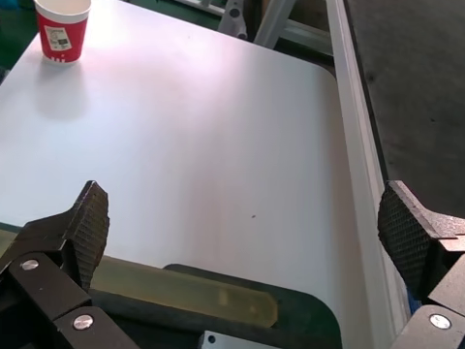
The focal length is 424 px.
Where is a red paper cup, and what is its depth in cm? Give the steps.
Pixel: (63, 19)
Opposite edges: (38, 23), (87, 23)
Size in the image = 87 − 38 = 49 px
Real size ≈ 7.5 cm
Depth = focal length × real size / size in the image = 424 × 7.5 / 49 = 64.9 cm
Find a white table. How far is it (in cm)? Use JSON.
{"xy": [188, 144], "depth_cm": 68.9}
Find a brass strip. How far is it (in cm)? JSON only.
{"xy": [135, 284], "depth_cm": 45.9}
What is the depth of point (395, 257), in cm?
13.7
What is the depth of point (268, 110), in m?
0.800
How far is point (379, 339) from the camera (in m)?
0.334
